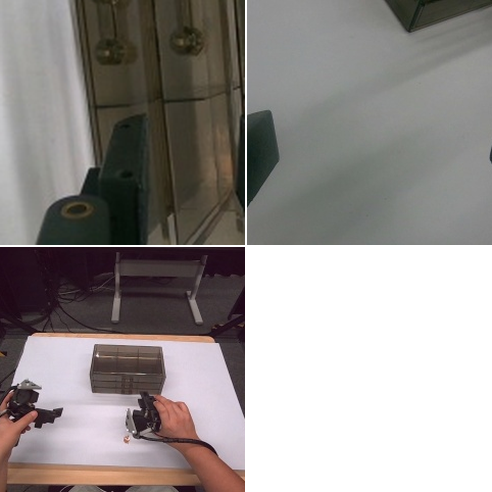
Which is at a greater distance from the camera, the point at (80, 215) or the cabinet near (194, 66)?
the cabinet near (194, 66)
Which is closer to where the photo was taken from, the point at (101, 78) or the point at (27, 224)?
the point at (27, 224)
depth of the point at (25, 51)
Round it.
roughly 6 inches
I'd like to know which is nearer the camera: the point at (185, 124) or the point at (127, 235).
the point at (127, 235)
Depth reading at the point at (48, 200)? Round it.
roughly 6 inches
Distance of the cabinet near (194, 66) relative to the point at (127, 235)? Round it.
roughly 4 inches
